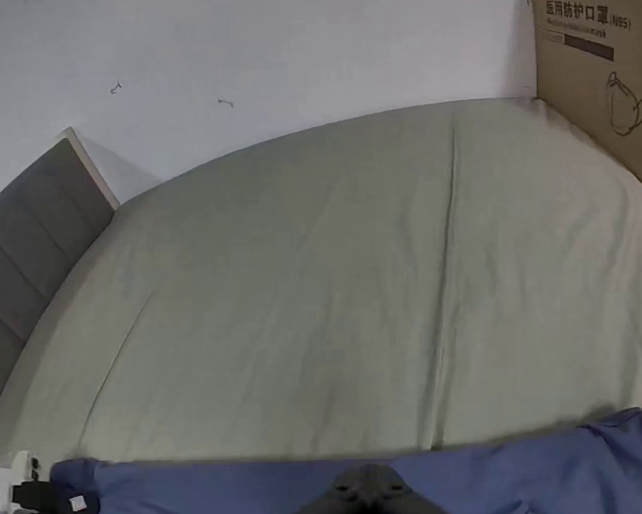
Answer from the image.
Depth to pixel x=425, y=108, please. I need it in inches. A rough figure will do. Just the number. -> 36
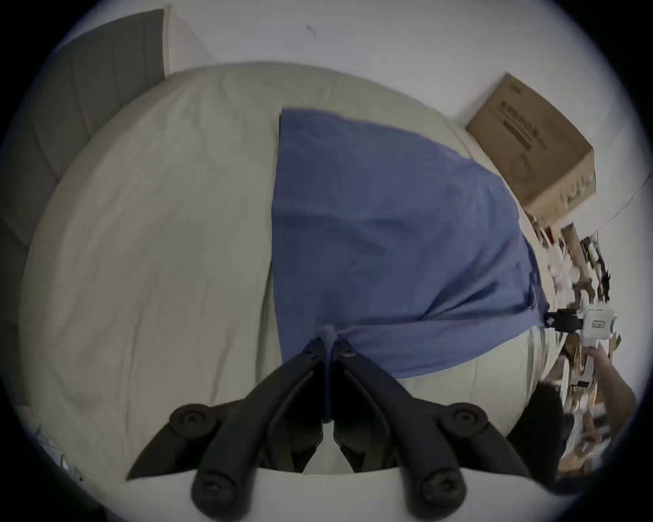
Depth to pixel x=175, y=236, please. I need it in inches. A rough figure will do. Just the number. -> 6
